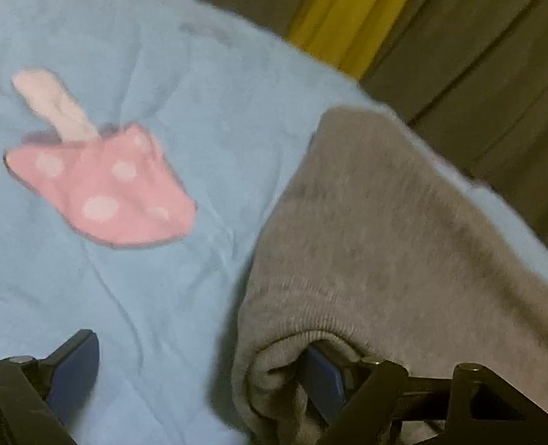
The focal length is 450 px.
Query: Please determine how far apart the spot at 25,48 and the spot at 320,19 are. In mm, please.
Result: About 987 mm.
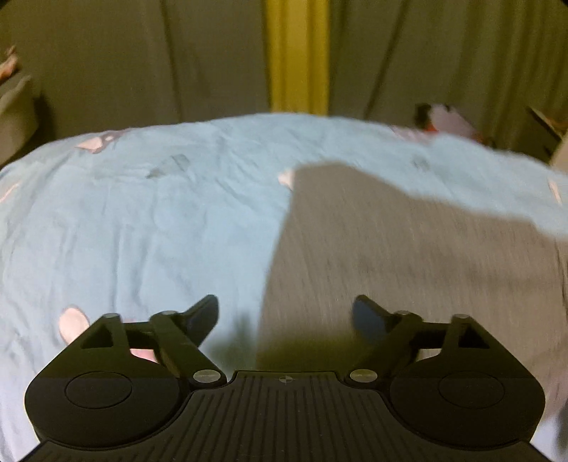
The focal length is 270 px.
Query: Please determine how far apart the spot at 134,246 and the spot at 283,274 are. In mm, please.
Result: About 169 mm.
